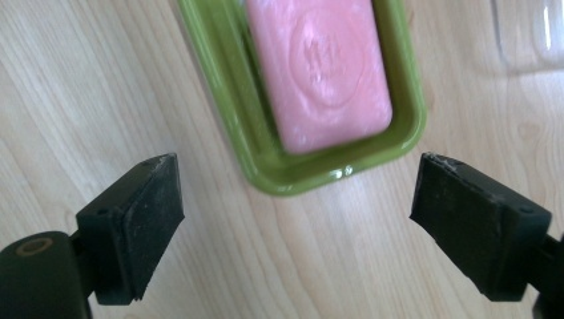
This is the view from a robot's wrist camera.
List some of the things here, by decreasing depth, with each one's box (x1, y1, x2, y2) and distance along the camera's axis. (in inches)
1. clear plastic container: [494, 0, 564, 72]; 6.9 in
2. green soap dish: [178, 0, 426, 195]; 5.4 in
3. pink soap bar: [246, 0, 392, 153]; 5.0 in

